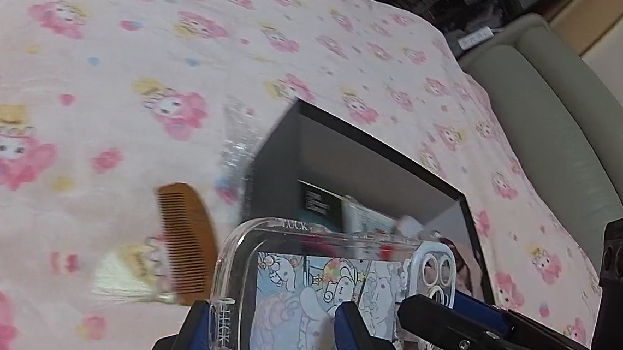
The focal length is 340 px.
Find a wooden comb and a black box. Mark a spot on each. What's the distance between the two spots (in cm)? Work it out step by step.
Wooden comb: pixel (187, 229), depth ≈ 30.7 cm
Black box: pixel (362, 164), depth ≈ 39.6 cm
Offset in the image plane ≈ 20.5 cm
Depth offset = 39.6 - 30.7 = 8.9 cm
Distance = sqrt(offset in the image plane^2 + depth offset^2) = sqrt(20.5^2 + 8.9^2) = 22.3 cm
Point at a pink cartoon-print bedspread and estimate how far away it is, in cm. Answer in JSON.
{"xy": [56, 49], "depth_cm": 30.1}
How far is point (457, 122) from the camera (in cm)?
75.7
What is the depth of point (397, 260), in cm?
15.5
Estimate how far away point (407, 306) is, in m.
0.149
